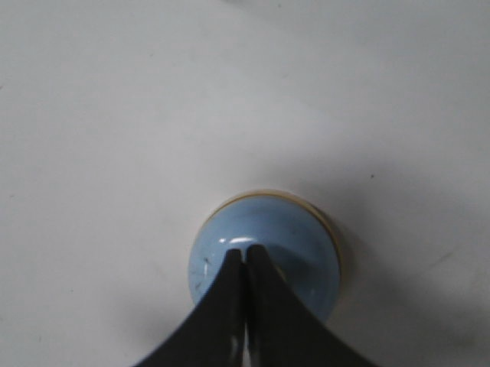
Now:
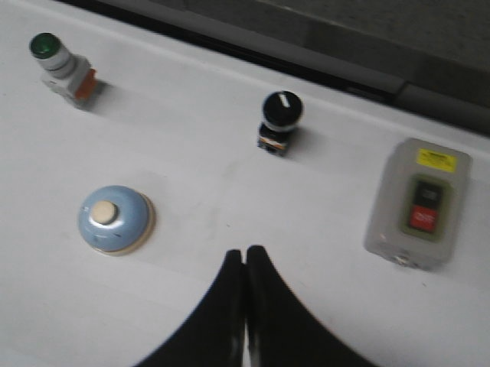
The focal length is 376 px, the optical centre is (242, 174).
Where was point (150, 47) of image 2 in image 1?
out of view
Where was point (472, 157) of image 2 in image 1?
out of view
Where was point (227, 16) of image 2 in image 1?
out of view
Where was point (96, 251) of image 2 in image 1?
hidden
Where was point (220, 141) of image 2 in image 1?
out of view
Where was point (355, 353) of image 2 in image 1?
on the gripper
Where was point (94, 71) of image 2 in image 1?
out of view
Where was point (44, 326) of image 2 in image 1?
out of view
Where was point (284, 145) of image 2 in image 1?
out of view
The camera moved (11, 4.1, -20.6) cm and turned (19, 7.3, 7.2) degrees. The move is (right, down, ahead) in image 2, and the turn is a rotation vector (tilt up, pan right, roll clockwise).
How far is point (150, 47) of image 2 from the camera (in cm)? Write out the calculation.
Match in image 1: out of view, so can't triangulate
Estimated depth ≈ 41.4 cm
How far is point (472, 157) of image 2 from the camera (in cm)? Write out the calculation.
Match in image 1: out of view, so can't triangulate
Estimated depth ≈ 37.8 cm
